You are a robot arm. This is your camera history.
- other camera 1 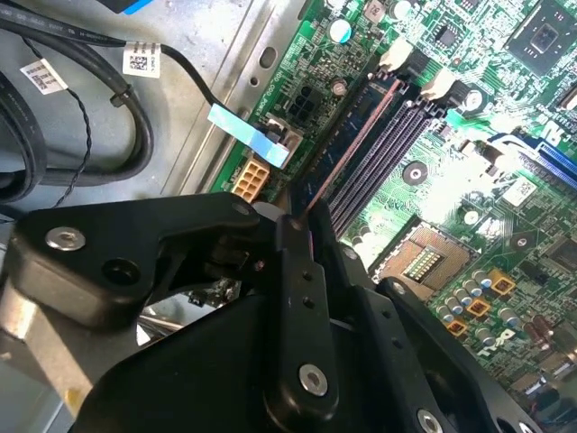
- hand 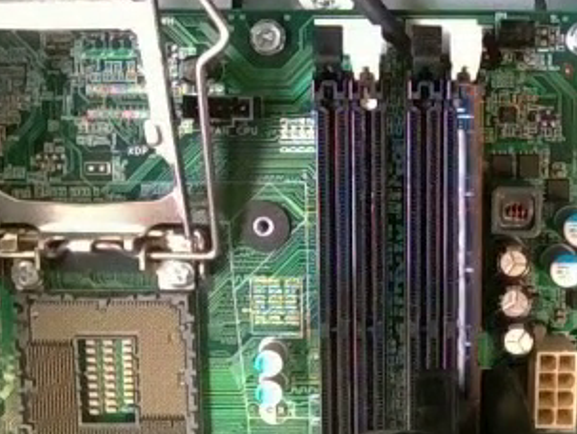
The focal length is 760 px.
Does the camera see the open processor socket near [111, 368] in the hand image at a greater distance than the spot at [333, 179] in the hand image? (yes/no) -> yes
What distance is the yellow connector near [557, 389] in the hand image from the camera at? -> roughly 16.4cm
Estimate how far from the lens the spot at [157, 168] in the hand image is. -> roughly 18.0cm
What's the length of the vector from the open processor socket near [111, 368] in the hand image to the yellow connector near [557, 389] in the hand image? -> roughly 10.5cm
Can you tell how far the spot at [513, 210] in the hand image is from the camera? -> roughly 16.4cm
